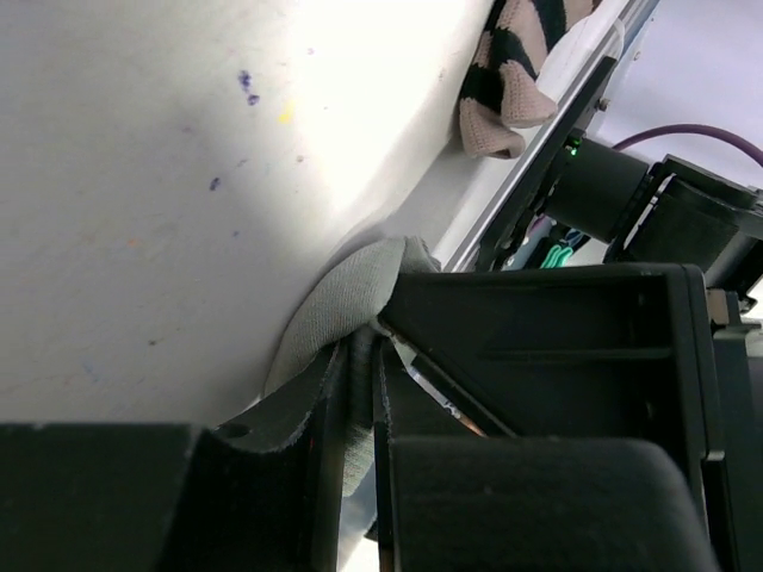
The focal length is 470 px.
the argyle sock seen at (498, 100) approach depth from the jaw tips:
61 millimetres
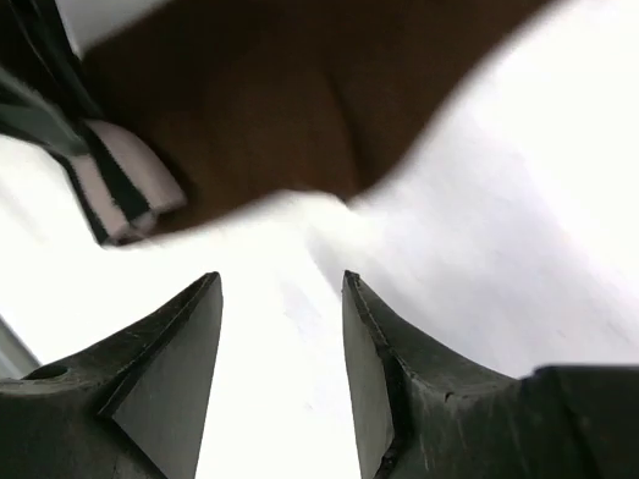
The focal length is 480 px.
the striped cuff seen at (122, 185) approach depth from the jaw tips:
43 millimetres
